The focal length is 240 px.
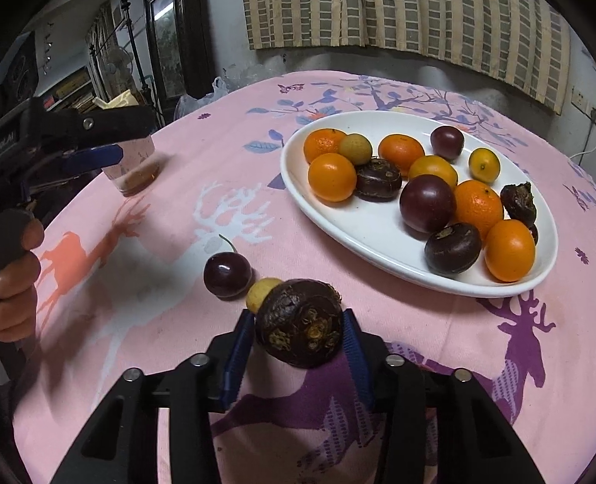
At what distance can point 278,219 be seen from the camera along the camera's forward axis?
18.0 cm

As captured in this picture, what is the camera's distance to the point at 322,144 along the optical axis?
18.5 cm

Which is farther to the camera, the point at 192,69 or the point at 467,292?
the point at 192,69

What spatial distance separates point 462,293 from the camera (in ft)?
0.294

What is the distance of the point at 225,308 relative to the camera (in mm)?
138

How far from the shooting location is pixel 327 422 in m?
0.091

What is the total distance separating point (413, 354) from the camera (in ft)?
0.346

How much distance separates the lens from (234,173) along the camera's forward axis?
0.233 meters

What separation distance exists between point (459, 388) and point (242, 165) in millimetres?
256

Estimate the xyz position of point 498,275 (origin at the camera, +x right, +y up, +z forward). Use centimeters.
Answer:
(12.0, -1.8, 10.4)

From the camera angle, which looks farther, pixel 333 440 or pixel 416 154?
pixel 416 154

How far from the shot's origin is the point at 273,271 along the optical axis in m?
0.151

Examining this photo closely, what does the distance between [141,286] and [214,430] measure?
0.389 ft

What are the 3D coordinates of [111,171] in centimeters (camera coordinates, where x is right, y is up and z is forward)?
(-22.3, 8.9, 21.2)

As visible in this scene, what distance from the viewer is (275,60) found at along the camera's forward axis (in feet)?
3.317

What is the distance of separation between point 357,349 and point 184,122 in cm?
45.9

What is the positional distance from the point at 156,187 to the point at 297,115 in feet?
0.735

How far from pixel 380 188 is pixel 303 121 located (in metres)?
0.200

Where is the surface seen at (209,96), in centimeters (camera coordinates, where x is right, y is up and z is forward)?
(-48.1, 80.5, 106.1)

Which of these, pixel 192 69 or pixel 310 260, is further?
pixel 192 69

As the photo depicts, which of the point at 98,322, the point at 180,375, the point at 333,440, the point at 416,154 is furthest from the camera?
the point at 416,154

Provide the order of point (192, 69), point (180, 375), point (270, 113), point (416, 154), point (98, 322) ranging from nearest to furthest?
point (180, 375), point (98, 322), point (416, 154), point (270, 113), point (192, 69)

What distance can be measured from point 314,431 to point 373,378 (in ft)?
0.172
